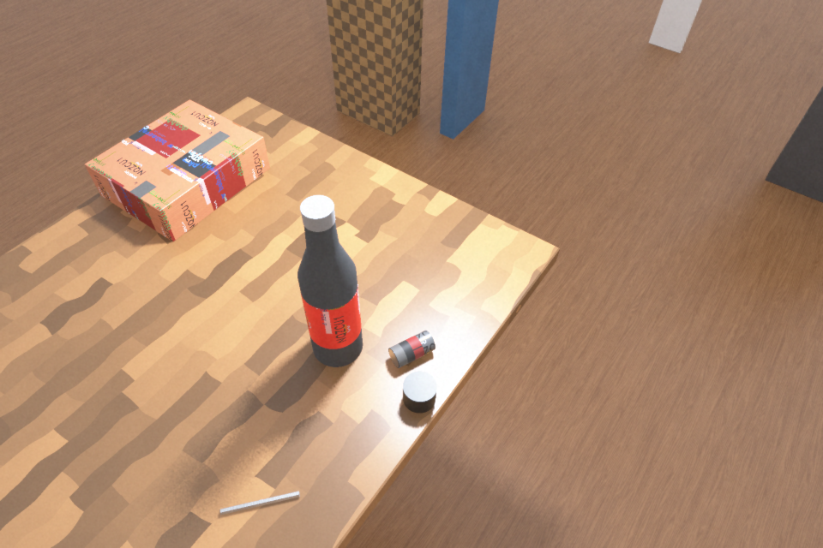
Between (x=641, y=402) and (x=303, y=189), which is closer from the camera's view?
(x=303, y=189)

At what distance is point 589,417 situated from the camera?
63.78 inches

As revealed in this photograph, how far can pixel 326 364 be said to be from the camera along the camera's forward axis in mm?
692

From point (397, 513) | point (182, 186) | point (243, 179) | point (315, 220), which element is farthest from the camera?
point (397, 513)

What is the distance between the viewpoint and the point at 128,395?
2.185ft

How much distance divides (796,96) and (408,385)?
273.9 cm

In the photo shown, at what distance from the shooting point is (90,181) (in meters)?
2.19

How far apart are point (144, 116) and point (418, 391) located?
7.385ft

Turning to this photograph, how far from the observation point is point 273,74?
8.695 ft

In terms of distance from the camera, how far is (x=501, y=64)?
2727 mm

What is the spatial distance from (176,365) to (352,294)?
245mm

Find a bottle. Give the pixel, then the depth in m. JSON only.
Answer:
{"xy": [328, 287], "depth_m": 0.581}

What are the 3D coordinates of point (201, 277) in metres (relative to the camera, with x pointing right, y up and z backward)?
(-0.275, -0.005, -0.774)

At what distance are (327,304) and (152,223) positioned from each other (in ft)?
1.18

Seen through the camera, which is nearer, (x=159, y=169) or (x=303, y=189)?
(x=159, y=169)

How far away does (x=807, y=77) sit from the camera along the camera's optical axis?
8.852 ft

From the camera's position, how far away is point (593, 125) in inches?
96.36

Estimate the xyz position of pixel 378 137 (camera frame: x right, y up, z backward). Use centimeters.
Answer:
(-13.2, 54.8, -237.6)
